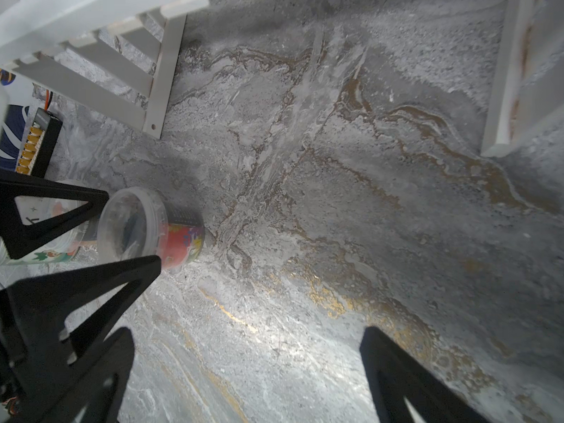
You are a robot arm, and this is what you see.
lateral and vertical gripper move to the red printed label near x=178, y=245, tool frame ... 6 cm to the left, then 3 cm down
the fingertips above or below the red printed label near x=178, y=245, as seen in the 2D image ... below
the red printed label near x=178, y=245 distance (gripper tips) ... 12 cm
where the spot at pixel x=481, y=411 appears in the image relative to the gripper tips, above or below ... below
